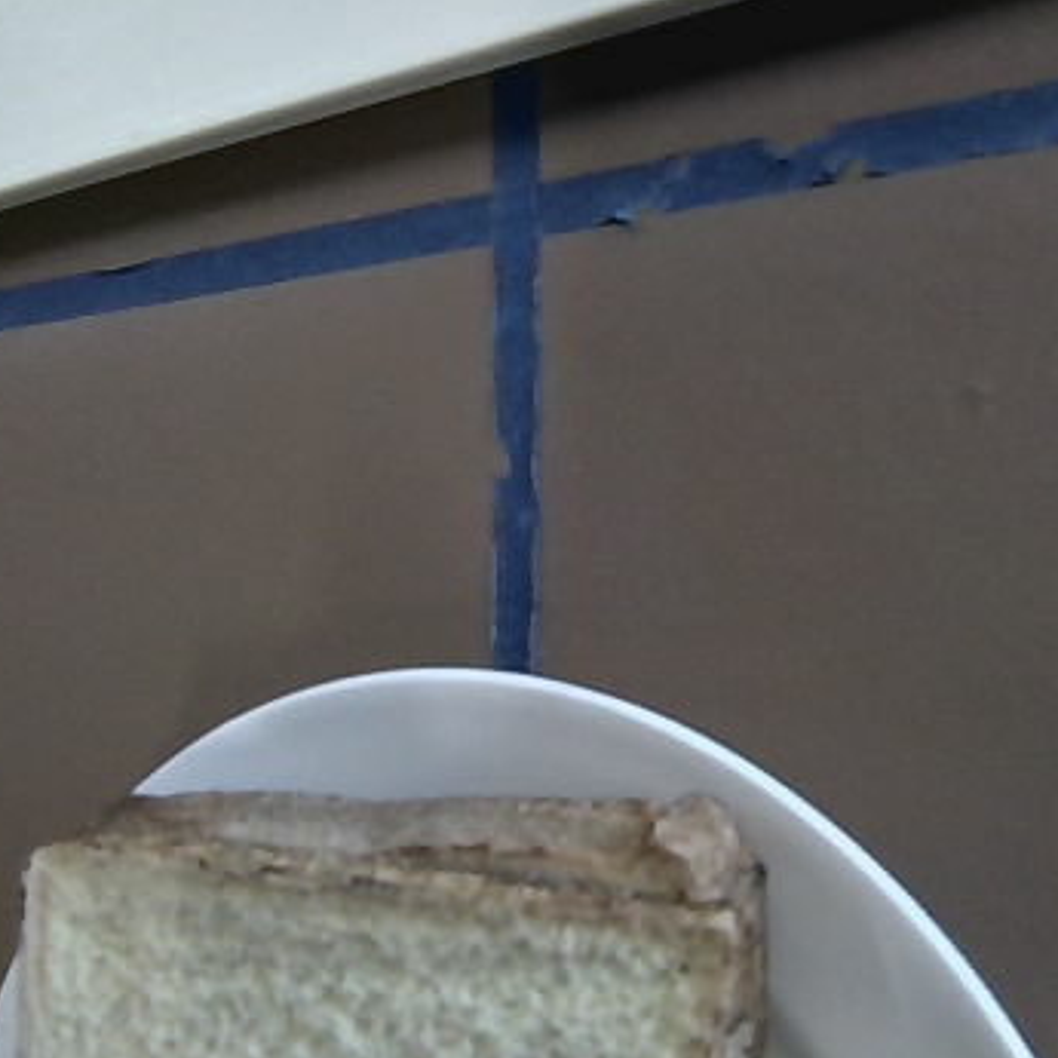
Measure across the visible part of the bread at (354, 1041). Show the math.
Real span ≈ 10.8 cm
Edge pixels: (22, 1041), (758, 1041)
Span in the image = 758 - 22 = 736 px
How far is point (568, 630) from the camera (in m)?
0.247
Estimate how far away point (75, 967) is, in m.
0.207
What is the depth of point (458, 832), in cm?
20.3
